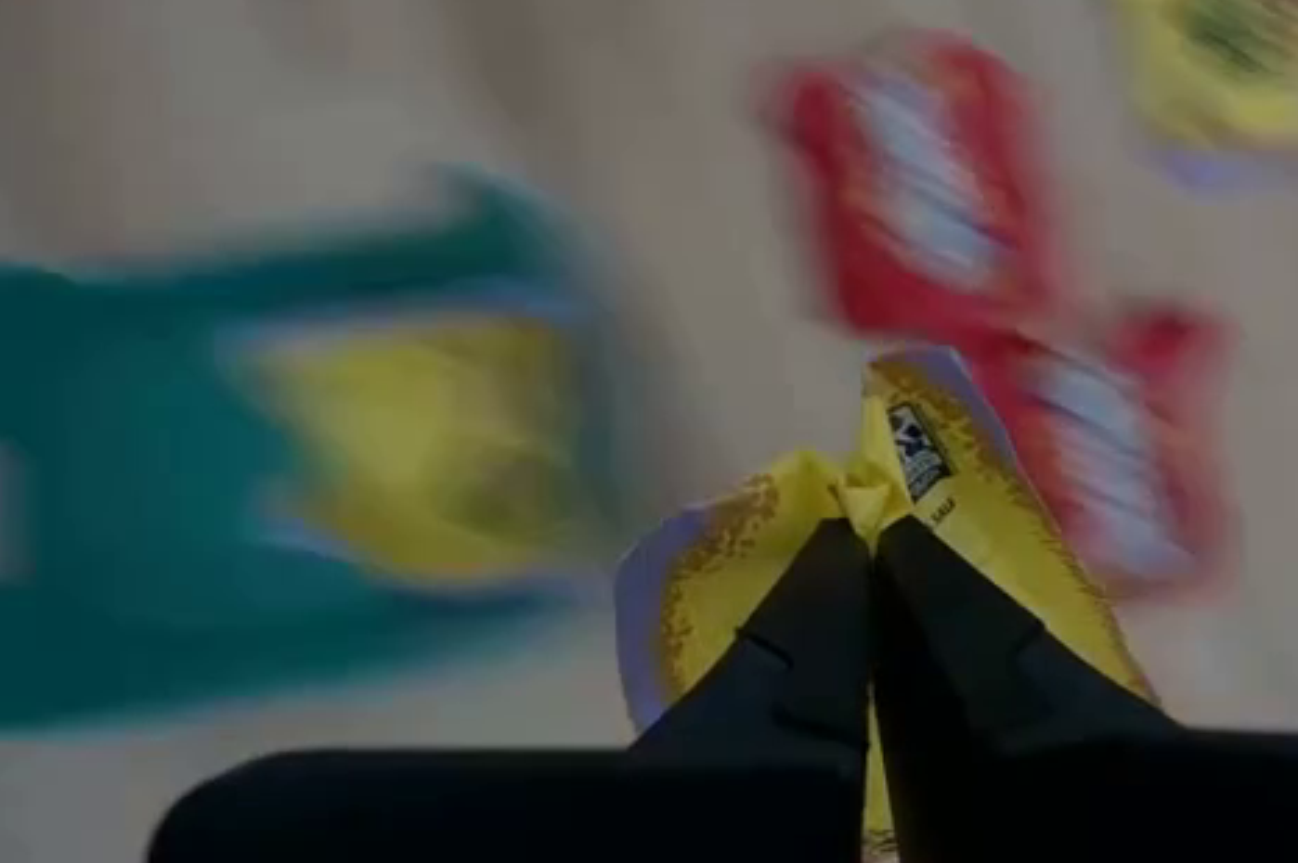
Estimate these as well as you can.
So how long's the red packet at (906,126) (millimetres)? Digits only. Answer: 88
For a 40 mm opening, is the red packet at (906,126) narrow enough? Answer: no
Could you tell me how far apart the red packet at (906,126) and the yellow candy packet at (931,469) really are (millimetres)? Digits only. Answer: 151
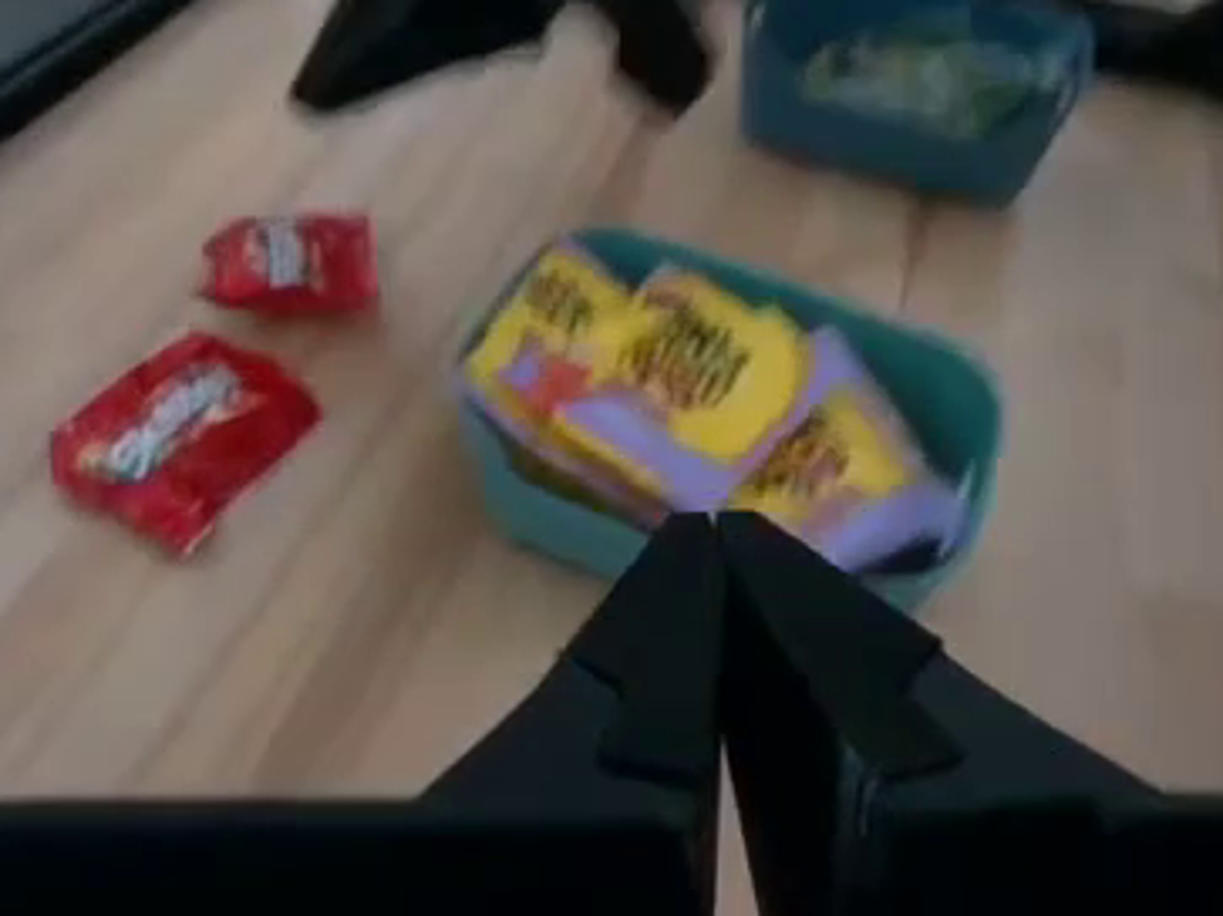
So how long's the shiny red candy packet at (291,260) (millimetres)? Digits only. Answer: 61
